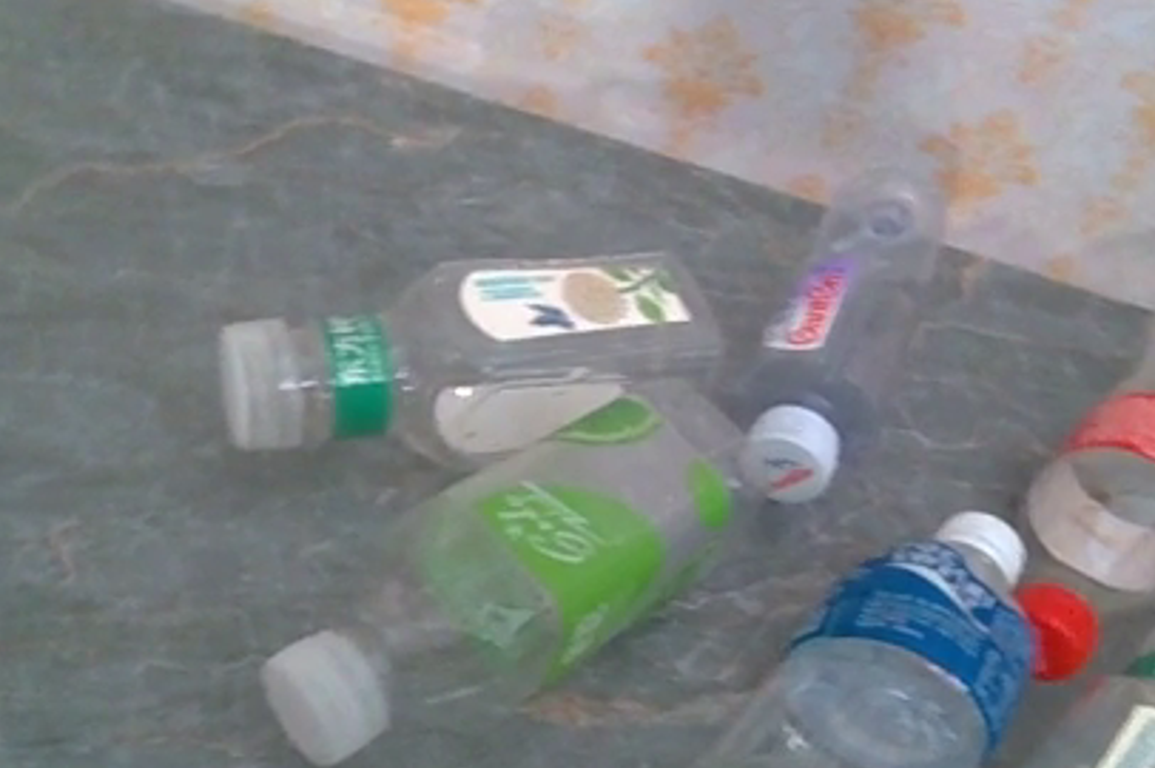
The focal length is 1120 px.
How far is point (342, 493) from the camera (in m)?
0.37
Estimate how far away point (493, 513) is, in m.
0.31
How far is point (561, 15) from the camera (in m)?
0.52
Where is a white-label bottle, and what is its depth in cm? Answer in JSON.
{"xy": [490, 354], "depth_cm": 35.0}
